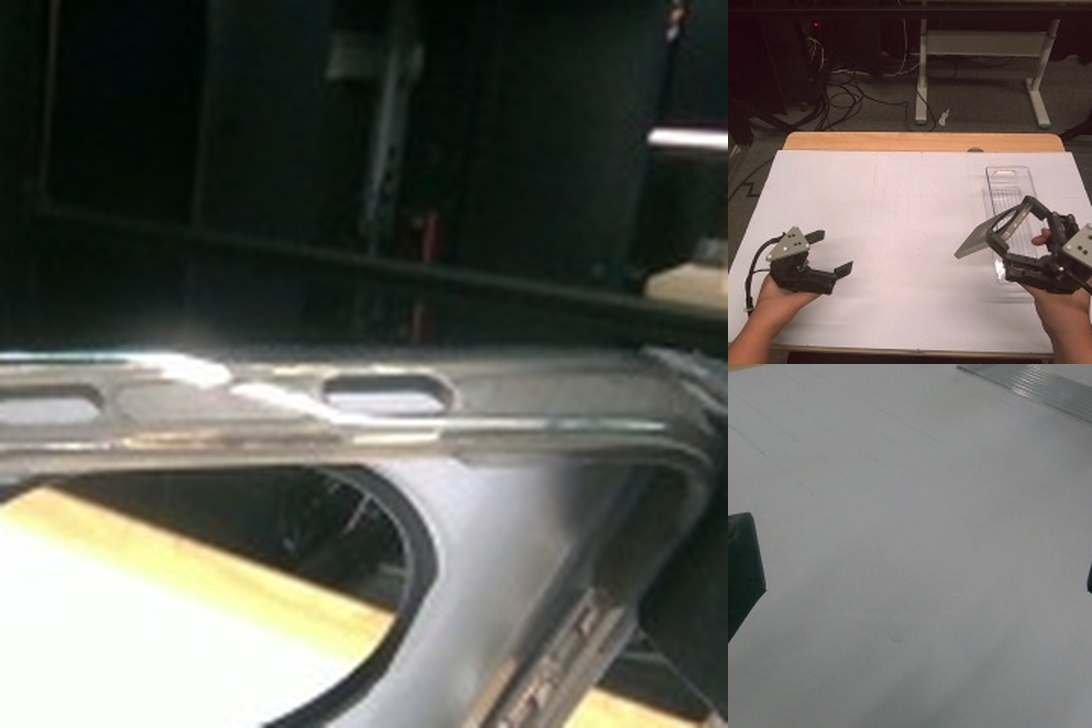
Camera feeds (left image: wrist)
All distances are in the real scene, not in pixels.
Operator: Now find how far the spot at pixel (167, 267) is from the spot at pixel (267, 192).
Robot: Approximately 24 centimetres
Operator: At what distance from the camera does the spot at pixel (606, 630) appear?
Robot: Approximately 10 centimetres
Operator: Depth of the spot at pixel (167, 267) from the viewer?
Robot: Approximately 157 centimetres
Operator: What is the depth value of the spot at pixel (131, 22)?
Robot: Approximately 153 centimetres
Operator: Distance of the spot at pixel (445, 136) from the lens?
Robot: Approximately 221 centimetres
